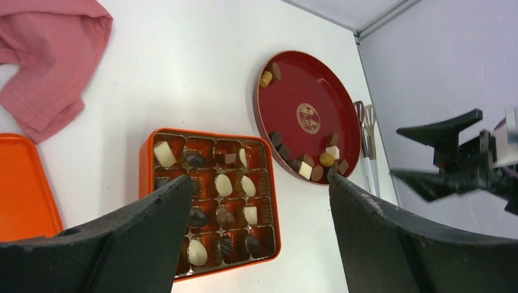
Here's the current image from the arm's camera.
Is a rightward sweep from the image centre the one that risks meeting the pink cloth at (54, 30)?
no

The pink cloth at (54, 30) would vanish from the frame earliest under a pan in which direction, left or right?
right

